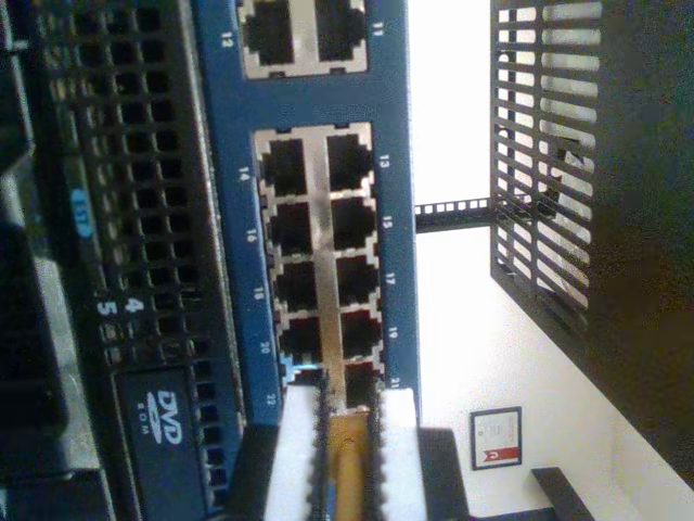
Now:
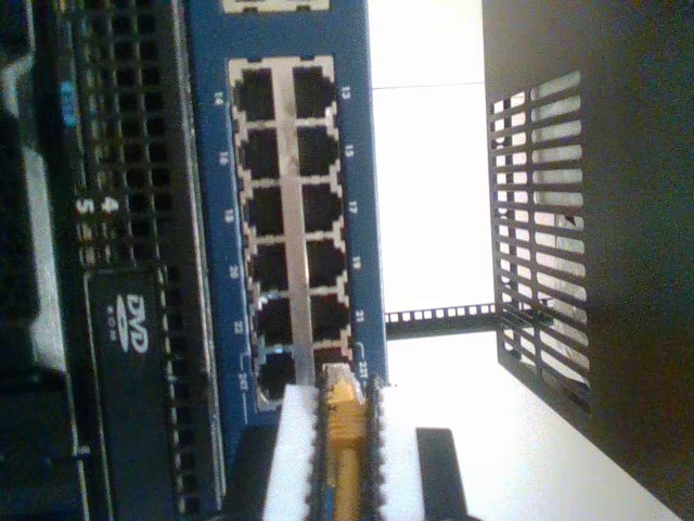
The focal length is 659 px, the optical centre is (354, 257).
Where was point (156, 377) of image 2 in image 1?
[191, 462]
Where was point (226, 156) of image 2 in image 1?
[254, 233]
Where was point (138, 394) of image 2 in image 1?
[174, 482]
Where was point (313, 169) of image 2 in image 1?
[349, 241]
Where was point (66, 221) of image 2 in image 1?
[87, 323]
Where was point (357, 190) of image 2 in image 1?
[395, 261]
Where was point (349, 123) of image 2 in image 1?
[388, 192]
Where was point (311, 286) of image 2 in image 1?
[345, 356]
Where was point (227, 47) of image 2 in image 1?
[251, 117]
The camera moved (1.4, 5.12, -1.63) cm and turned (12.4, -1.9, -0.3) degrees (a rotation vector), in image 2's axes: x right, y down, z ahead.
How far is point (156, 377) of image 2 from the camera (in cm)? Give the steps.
Same point in image 1: (191, 462)
Lens distortion: small
With the camera's turn undone = (191, 462) rotated by (-12.4, 1.9, 0.3) degrees = (198, 629)
Disparity in y = 629 − 377 = 252 px
Pixels from centre = 629 − 257 = 372 px
Depth = (focal length × move down − pixels from centre × move ahead) / disparity = (659 × 5.12 − 372 × (-1.63)) / 252 = (3374.08 − (-606.36)) / 252 = 3980.44 / 252 = 15.8 cm
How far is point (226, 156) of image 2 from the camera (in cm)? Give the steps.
Same point in image 1: (254, 233)
Lens distortion: small
With the camera's turn undone = (254, 233) rotated by (-12.4, 1.9, 0.3) degrees = (275, 376)
Disparity in y = 376 − 156 = 220 px
Pixels from centre = 376 − 257 = 119 px
Depth = (focal length × move down − pixels from centre × move ahead) / disparity = (659 × 5.12 − 119 × (-1.63)) / 220 = (3374.08 − (-193.97)) / 220 = 3568.05 / 220 = 16.2 cm
